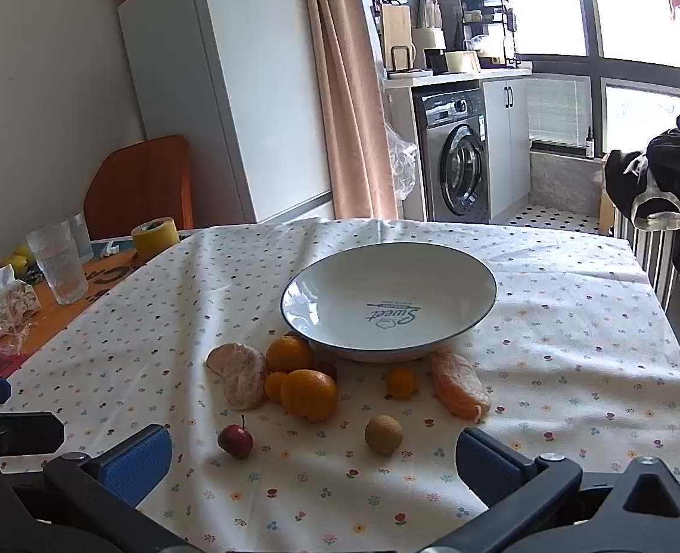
Q: Less than 50 cm between the lens and pixel (x=48, y=133)?
Options: No | Yes
A: No
Q: Let me know the depth of pixel (x=278, y=54).
Options: 36 cm | 19 cm | 66 cm | 121 cm
A: 121 cm
Q: Please report the distance between the lens and pixel (x=627, y=487).
Options: 7 cm | 12 cm | 4 cm
A: 7 cm
